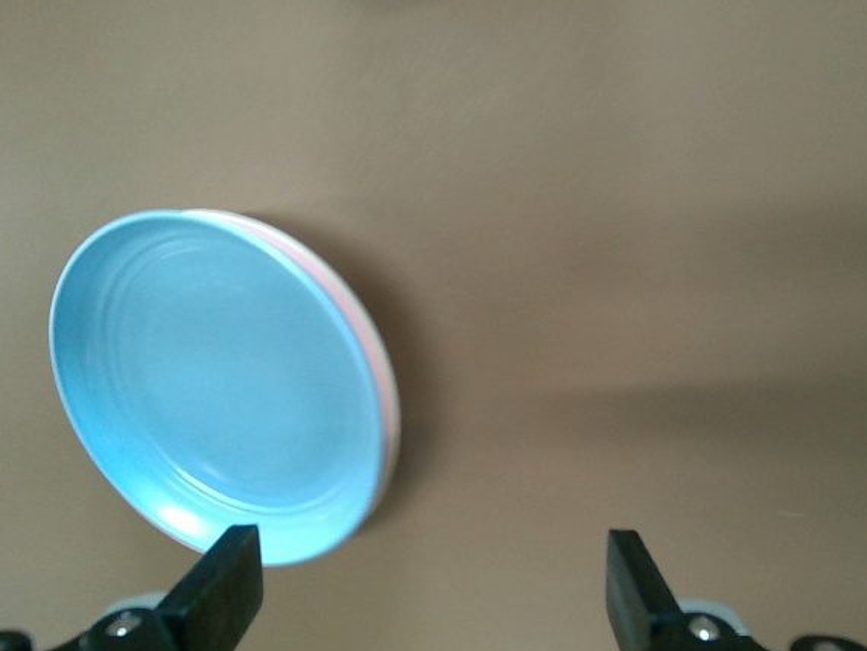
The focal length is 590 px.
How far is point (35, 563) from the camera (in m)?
0.442
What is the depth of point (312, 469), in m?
0.320
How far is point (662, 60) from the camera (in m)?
0.238
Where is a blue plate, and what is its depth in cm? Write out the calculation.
Pixel: (216, 381)
Edges: (96, 233), (339, 541)
Apparent size = √((339 − 96)² + (541 − 233)²) = 392 px
Actual size ≈ 19.6 cm
Distance from the camera = focal length × actual size ÷ apparent size = 590 × 19.6 ÷ 392 = 29.5 cm
